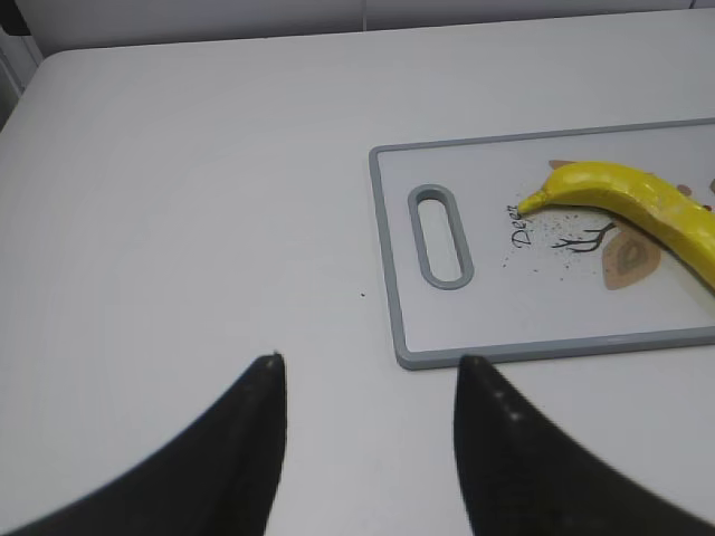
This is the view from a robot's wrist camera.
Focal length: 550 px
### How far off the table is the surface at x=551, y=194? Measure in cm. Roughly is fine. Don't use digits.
two centimetres

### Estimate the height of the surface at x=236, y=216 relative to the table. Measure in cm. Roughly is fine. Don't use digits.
zero centimetres

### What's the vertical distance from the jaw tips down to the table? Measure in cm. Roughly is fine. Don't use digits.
twenty-three centimetres

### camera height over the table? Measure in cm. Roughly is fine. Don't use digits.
thirty-four centimetres

